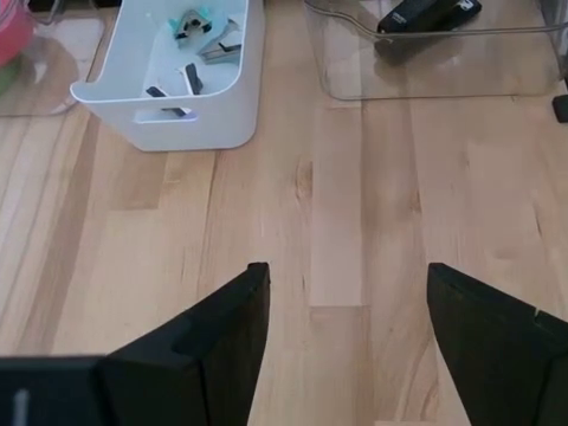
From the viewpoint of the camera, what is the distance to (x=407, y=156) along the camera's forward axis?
1.105 feet

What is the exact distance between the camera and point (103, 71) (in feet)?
1.138

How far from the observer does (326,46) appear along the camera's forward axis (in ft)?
1.037

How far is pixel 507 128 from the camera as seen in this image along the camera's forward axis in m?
0.334

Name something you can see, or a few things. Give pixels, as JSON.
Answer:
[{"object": "white tray", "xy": [172, 89]}]

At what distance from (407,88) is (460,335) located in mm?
311

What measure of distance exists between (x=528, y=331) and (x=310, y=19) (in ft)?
0.959

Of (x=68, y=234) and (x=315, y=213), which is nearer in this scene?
(x=315, y=213)

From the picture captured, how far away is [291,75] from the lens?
15.54 inches

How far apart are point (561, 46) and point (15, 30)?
51.0 cm

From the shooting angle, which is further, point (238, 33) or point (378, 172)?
point (238, 33)

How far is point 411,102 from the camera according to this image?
1.184ft

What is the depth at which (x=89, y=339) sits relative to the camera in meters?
0.314

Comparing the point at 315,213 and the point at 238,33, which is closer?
the point at 315,213

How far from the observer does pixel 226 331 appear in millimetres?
69

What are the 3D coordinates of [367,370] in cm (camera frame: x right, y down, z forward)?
(6.1, 11.4, 27.1)

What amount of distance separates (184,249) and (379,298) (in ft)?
0.549

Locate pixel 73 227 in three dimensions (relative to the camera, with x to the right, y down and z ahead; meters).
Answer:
(-0.187, 0.013, 0.358)
